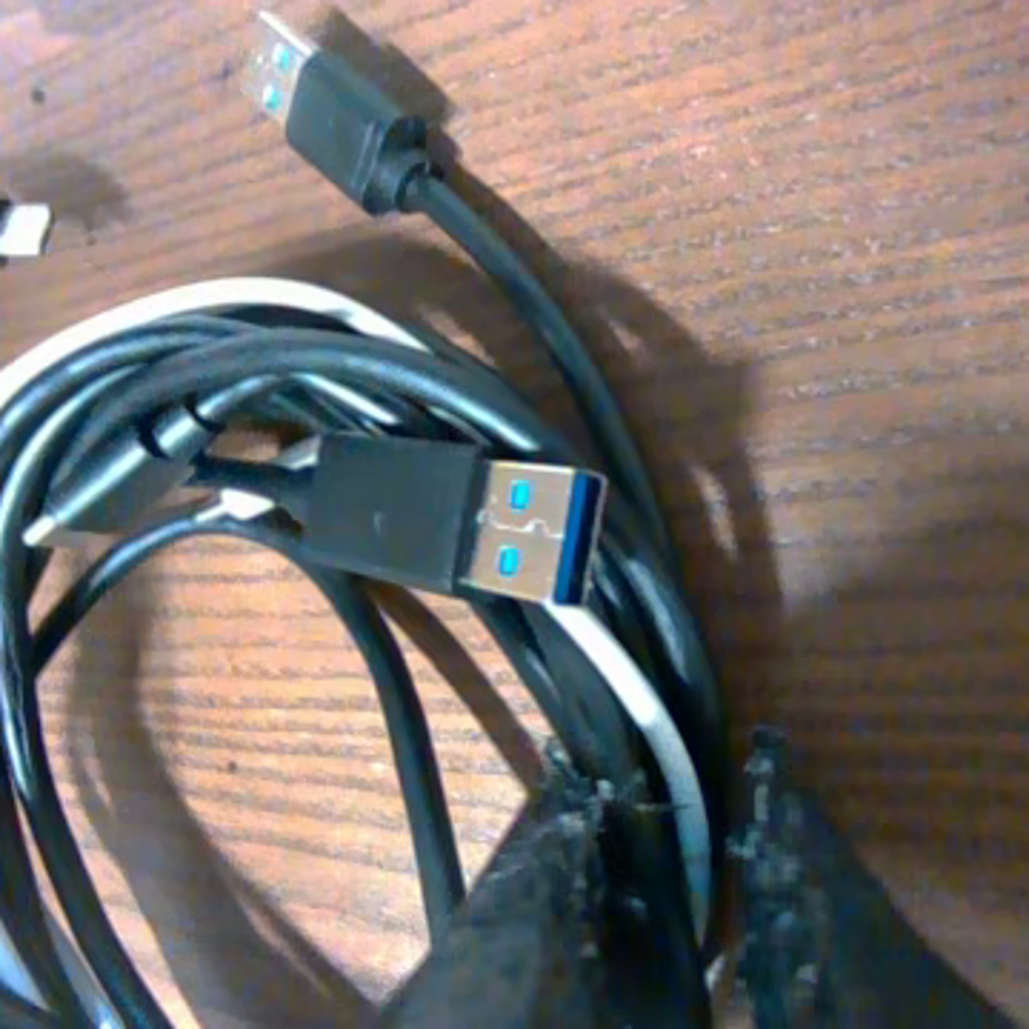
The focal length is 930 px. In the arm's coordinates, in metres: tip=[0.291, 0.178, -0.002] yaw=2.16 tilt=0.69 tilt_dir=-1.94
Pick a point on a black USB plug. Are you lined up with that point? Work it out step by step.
Black USB plug: pixel (353, 132)
Going straight down, the gripper lands at: (644, 850)
Error right in the picture ≈ -0.040 m
Error up in the picture ≈ 0.084 m
Picture right, in the arm's axes = (cos(yaw), sin(yaw)) = (cos(2.16), sin(2.16)) = (-0.556, 0.831)
Picture up, in the arm's axes = (-sin(yaw), cos(yaw)) = (-0.831, -0.556)
Move = error right * picture right + error up * picture up = -0.040 * (-0.556, 0.831) + 0.084 * (-0.831, -0.556) = (-0.048, -0.080) m
New position = tip + move = (0.291, 0.178) + (-0.048, -0.080) = (0.243, 0.098) m
Distance to move = sqrt((-0.048)^2 + (-0.080)^2) = 0.093 m
Lined up (within 0.02 m)? 0.093 >= 0.02, so no
